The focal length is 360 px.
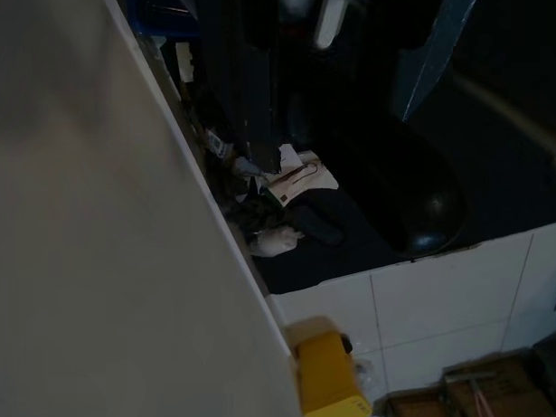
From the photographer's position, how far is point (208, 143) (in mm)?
703

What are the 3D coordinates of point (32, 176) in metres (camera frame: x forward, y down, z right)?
(0.288, -0.026, -0.200)

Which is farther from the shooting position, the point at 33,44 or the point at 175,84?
the point at 175,84

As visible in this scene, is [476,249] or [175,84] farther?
[476,249]

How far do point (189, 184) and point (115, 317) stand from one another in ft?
1.099

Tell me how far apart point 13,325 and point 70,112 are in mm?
215

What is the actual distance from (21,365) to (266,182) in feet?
1.909

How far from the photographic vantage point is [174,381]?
41.3 cm

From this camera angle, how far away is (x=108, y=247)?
36.1 cm

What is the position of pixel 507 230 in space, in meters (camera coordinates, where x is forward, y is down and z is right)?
(0.970, 0.060, 0.631)

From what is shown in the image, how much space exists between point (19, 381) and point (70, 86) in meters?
0.280

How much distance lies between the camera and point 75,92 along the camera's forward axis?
0.374m

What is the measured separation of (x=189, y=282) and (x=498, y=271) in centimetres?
96.9

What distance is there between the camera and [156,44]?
0.604 meters

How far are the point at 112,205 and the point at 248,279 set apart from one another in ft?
1.719

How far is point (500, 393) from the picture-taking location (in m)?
1.278

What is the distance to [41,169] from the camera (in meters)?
0.299

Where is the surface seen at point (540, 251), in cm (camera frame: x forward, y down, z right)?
(103.5, 12.8, 77.1)

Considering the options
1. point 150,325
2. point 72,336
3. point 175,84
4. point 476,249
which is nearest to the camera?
point 72,336

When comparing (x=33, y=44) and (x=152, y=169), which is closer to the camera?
(x=33, y=44)

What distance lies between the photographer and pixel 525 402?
125.0 centimetres

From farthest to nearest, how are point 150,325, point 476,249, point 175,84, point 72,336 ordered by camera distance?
point 476,249 > point 175,84 > point 150,325 > point 72,336

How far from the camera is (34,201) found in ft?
0.928
